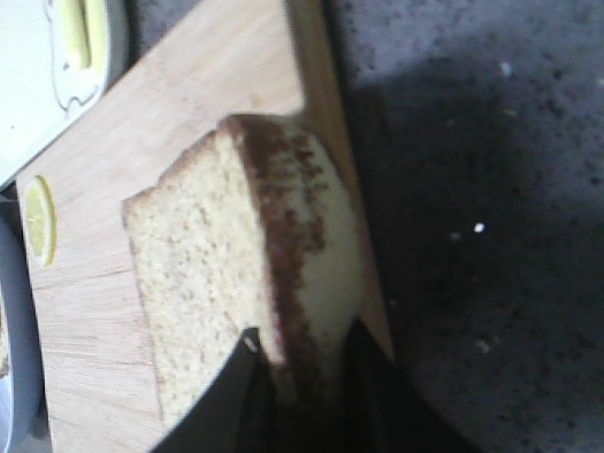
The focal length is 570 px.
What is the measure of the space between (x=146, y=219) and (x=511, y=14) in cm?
13.1

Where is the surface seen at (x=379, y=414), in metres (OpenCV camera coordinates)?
(0.011, 0.026, 0.081)

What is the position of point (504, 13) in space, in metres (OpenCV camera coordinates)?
(0.047, -0.050, 0.132)

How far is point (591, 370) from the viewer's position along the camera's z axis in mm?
126

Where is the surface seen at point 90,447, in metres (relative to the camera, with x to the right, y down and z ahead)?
(-0.124, 0.130, 0.337)

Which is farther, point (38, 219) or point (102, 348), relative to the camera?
point (38, 219)

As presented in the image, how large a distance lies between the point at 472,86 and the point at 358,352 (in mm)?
77

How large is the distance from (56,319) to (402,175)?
0.944ft

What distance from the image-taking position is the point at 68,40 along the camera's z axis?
0.319 m

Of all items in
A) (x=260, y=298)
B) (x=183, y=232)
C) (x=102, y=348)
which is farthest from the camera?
(x=102, y=348)

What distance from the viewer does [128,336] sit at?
0.913ft

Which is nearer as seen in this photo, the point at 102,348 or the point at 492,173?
the point at 492,173

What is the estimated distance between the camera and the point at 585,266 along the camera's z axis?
0.407 feet

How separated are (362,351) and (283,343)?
0.045ft

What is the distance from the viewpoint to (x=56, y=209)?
345 millimetres

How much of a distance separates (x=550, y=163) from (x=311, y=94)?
0.069 meters

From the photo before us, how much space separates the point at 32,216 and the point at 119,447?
165 millimetres

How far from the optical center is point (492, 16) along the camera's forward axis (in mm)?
134

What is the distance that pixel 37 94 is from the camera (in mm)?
400

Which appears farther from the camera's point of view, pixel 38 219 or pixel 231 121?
pixel 38 219

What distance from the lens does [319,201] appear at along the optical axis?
0.109 metres

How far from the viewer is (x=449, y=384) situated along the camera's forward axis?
154mm

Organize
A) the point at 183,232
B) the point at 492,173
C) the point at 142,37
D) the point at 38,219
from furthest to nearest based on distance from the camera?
1. the point at 38,219
2. the point at 142,37
3. the point at 183,232
4. the point at 492,173
